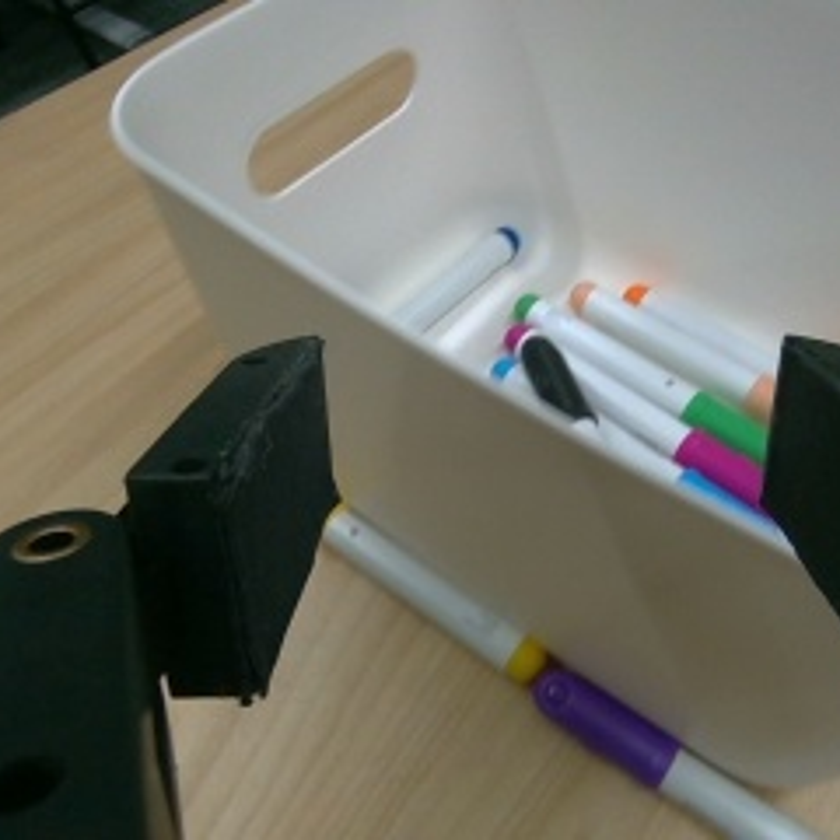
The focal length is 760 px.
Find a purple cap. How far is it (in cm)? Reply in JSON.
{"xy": [614, 729], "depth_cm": 23.3}
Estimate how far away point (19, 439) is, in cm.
31.0
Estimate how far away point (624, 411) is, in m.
0.30
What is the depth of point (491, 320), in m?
0.34
